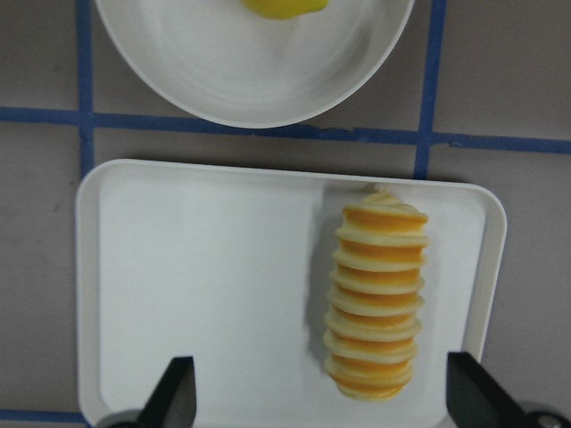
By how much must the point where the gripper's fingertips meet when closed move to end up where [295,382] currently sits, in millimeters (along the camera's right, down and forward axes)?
(-5, 77, 173)

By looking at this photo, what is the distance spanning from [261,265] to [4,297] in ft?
0.651

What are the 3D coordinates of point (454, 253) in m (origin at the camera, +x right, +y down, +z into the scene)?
(0.126, 0.030, 0.313)

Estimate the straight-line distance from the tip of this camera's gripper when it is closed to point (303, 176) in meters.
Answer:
0.154

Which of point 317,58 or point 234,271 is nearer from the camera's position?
point 317,58

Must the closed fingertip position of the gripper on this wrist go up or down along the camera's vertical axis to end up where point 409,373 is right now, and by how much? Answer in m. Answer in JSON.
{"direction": "down", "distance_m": 0.052}

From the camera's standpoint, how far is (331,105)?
260 millimetres

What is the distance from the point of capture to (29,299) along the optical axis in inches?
12.41

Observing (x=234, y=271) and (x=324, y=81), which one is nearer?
(x=324, y=81)

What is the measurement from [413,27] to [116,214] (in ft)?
0.804

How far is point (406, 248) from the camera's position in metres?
0.269

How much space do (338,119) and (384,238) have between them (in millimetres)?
91

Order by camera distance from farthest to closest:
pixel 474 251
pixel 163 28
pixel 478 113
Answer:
pixel 474 251
pixel 478 113
pixel 163 28

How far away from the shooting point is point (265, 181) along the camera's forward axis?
0.298 m

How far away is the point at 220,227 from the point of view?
1.000 ft

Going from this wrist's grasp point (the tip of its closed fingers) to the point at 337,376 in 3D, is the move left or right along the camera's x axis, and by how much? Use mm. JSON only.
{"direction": "right", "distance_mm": 22}

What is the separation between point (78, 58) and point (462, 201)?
11.33 inches

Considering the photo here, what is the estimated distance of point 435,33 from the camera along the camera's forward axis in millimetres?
281

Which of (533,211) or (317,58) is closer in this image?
(317,58)

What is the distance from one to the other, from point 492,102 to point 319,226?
150mm

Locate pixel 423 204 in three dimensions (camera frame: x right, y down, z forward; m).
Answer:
(0.100, -0.007, 0.305)

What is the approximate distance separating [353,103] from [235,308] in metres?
0.174

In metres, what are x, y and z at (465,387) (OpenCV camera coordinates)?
(0.055, 0.054, 0.129)

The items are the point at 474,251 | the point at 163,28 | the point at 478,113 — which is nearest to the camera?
the point at 163,28

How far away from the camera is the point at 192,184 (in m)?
0.297

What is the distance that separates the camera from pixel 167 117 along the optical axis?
0.948ft

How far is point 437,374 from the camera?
334 millimetres
